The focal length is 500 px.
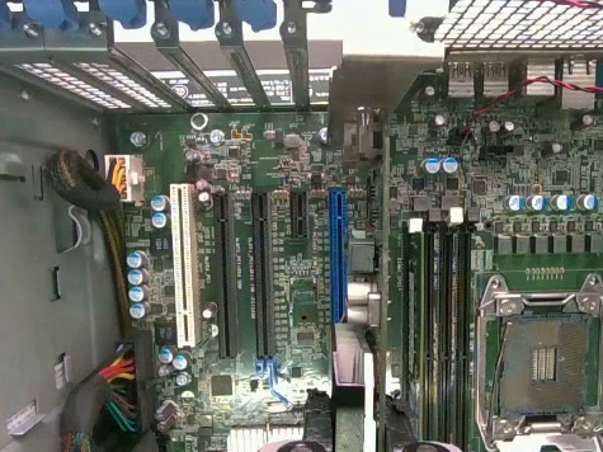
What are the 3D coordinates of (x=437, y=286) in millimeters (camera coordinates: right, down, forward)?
(75, 33, 271)

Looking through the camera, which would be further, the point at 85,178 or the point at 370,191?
the point at 370,191

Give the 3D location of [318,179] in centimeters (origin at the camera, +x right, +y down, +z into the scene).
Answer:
(0.9, -2.5, 27.0)

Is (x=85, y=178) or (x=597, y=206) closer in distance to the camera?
(x=85, y=178)

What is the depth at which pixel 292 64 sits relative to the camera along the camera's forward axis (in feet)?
0.623

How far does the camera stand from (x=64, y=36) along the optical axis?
16.4 centimetres

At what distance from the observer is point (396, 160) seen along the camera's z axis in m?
0.271

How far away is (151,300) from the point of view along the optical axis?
275 millimetres

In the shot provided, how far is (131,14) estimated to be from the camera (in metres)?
0.156

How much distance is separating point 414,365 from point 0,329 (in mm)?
198

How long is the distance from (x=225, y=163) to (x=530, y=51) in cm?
16.0

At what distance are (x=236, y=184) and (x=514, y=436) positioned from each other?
8.25 inches

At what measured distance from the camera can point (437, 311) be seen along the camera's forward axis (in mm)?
272

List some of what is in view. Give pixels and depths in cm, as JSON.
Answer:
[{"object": "motherboard", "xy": [535, 202], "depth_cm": 26.2}, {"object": "perforated panel", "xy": [547, 18], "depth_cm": 19.0}]

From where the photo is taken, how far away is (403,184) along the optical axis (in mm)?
271

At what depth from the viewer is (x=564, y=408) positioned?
0.270m
